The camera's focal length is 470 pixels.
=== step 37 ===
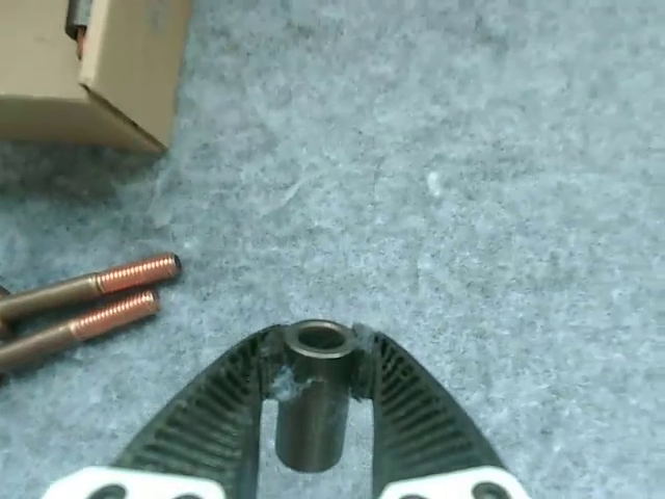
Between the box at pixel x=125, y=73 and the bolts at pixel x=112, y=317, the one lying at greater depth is the bolts.
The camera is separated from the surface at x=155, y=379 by 17 centimeters.
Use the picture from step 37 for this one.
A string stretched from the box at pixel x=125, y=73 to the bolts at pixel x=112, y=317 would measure 8 centimeters.
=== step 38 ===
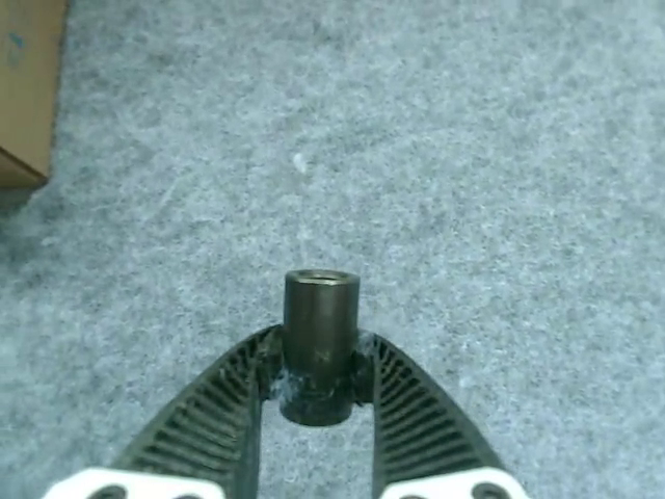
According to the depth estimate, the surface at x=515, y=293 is 17 centimeters from the camera.
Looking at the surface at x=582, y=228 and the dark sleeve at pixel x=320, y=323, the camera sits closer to the dark sleeve at pixel x=320, y=323.
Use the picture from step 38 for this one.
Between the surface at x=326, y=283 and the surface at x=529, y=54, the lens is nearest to the surface at x=326, y=283.
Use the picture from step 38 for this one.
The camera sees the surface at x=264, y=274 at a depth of 18 centimeters.
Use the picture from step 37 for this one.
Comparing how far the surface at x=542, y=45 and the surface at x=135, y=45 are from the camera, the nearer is the surface at x=135, y=45.
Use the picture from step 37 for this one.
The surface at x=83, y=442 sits 17 centimeters from the camera.
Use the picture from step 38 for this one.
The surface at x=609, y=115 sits 19 centimeters from the camera.
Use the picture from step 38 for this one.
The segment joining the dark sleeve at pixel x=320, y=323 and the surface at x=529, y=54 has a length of 16 centimeters.
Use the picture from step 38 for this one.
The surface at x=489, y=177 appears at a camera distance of 19 centimeters.
